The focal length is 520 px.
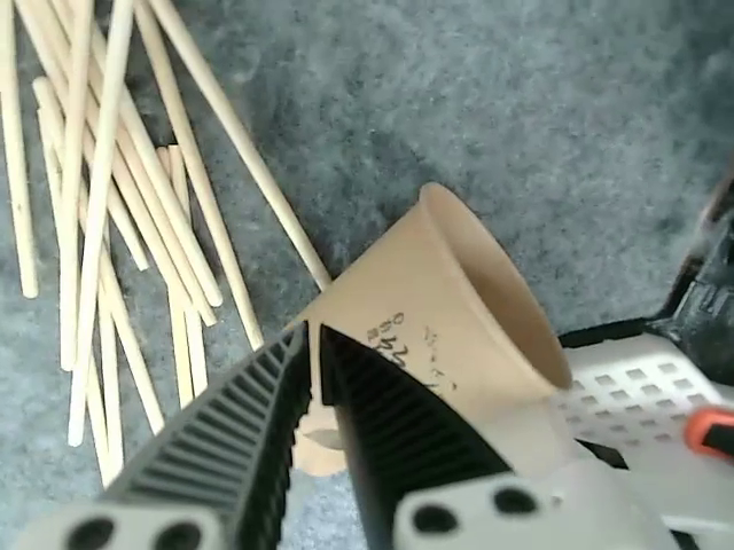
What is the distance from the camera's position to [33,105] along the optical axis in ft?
0.551

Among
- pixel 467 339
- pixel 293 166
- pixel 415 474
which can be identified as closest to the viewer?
pixel 415 474

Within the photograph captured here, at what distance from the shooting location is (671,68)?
16.1cm

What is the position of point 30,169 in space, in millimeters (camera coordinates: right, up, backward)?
(-111, 35, -178)

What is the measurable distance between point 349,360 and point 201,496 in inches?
1.81

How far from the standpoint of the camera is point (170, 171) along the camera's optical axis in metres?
0.175

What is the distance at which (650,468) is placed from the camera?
177 millimetres

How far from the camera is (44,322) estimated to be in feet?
0.686

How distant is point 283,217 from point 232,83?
1.77 inches

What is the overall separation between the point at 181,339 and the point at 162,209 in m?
0.054

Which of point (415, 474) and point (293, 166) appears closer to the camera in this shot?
point (415, 474)

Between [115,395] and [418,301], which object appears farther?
[115,395]

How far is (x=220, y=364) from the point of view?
0.212m

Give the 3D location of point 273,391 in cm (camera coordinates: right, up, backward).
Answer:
(-1.7, -2.4, -10.5)

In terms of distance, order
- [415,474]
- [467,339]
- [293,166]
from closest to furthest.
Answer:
[415,474]
[467,339]
[293,166]

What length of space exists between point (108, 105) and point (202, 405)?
10.7 centimetres

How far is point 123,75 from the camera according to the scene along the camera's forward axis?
6.25 inches

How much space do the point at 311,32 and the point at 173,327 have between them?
11.7cm

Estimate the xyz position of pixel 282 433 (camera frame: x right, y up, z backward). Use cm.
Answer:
(-1.4, -3.2, -10.2)

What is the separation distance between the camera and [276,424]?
0.325ft

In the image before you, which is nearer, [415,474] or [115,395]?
[415,474]

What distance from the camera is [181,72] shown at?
0.163 meters

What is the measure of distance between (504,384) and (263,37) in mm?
122
